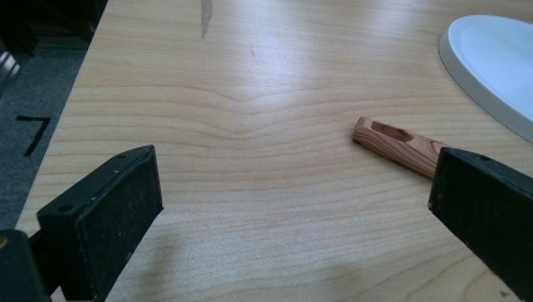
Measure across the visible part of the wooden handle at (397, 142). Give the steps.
Physical size ~ 1.7 cm
Opposite edges: (392, 158), (402, 130)
Size in pixels = sqrt((402 - 392)**2 + (158 - 130)**2) = 30 px
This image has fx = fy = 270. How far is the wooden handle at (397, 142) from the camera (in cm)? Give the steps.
Distance = focal length * physical size / size in pixels = 270 * 1.7 / 30 = 15.3 cm
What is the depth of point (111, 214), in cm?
6.2
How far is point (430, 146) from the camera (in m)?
0.14
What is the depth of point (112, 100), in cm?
14.6
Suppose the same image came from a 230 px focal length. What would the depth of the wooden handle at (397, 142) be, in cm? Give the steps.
Distance = focal length * physical size / size in pixels = 230 * 1.7 / 30 = 13.0 cm
